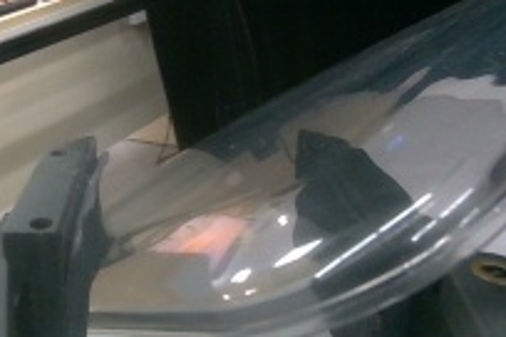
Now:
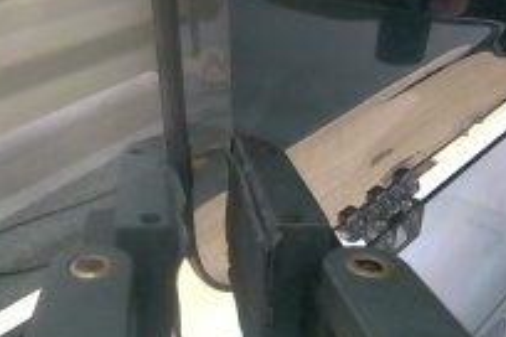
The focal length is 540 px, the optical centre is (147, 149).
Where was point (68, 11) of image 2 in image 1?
[32, 99]
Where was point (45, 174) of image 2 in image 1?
hidden
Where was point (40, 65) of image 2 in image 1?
[12, 152]
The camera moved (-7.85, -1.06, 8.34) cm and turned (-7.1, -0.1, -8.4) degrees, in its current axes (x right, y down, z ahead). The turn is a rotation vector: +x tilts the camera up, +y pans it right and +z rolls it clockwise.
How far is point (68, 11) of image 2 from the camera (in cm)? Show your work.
In image 1: (32, 99)
Lens distortion: small
Without the rotation = (32, 99) rotated by (7.1, 0.1, 8.4) degrees = (44, 14)
Shift in x = 44 - 68 = -24 px
Pixels from centre = 44 - 147 = -103 px
Depth = (focal length * move right - pixels from centre * move ahead) / shift = (540 * (-7.85) - (-103) * 8.34) / (-24) = (-4239 - (-859.02)) / (-24) = -3379.98 / (-24) = 140.8 cm
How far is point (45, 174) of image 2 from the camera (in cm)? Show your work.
In image 1: hidden, so can't triangulate
Depth by eye: about 170.2 cm
